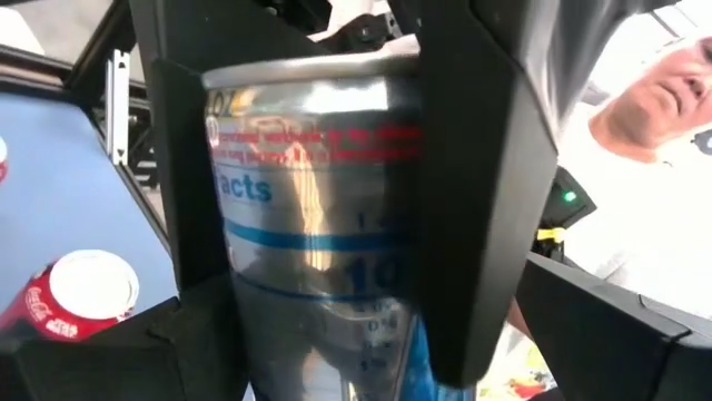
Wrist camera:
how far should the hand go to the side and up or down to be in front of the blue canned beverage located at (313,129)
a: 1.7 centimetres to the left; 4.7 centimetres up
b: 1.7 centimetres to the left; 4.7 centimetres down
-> a: 1.7 centimetres to the left; 4.7 centimetres up
